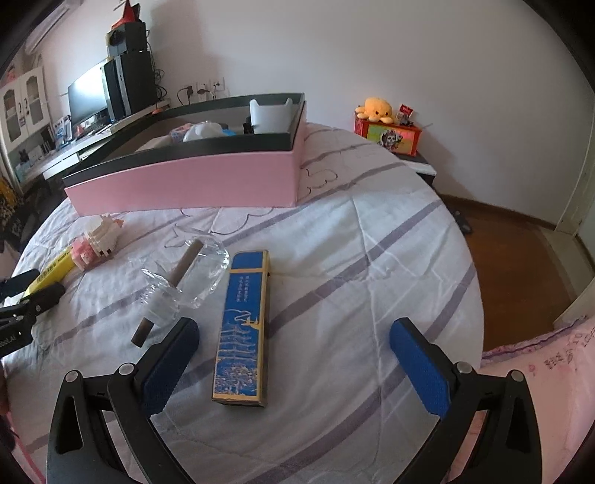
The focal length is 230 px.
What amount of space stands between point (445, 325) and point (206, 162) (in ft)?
0.609

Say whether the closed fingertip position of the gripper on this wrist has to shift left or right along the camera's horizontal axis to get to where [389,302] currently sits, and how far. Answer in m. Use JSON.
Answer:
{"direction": "right", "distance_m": 0.050}

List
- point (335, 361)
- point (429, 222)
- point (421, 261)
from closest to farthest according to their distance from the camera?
point (335, 361) → point (421, 261) → point (429, 222)

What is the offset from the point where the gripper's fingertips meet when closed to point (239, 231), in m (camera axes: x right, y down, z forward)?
(-0.038, -0.053, 0.025)

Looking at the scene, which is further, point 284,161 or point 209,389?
point 284,161

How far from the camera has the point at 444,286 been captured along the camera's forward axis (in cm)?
11.6

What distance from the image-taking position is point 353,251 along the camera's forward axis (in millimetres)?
137

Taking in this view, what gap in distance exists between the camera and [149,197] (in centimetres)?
17.2

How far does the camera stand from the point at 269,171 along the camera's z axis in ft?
0.501

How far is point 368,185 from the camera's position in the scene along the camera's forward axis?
0.191m

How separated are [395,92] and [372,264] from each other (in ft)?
4.298

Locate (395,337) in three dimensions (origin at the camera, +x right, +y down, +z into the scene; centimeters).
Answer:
(4.7, 3.8, 9.2)

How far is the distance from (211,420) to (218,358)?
29mm

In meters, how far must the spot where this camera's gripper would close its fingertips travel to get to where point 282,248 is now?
0.042

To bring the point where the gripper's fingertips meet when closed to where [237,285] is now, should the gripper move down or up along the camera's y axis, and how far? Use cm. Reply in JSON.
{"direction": "up", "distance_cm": 2.2}

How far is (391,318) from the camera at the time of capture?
10.4 cm

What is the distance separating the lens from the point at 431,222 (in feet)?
0.511

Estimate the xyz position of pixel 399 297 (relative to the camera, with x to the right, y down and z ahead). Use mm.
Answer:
(57, 23, 113)

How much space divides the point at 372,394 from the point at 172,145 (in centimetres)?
19.7

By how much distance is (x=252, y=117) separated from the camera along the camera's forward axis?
24.2cm

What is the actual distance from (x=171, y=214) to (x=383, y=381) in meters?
0.192

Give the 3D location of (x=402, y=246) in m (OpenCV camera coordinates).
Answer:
(0.072, -0.006, 0.139)

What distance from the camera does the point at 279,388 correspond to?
3.32 inches

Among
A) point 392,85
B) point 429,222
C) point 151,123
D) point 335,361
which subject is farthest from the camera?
point 392,85

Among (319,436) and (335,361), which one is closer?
(319,436)

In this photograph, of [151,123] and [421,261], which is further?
[151,123]

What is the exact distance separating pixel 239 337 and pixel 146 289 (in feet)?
0.255
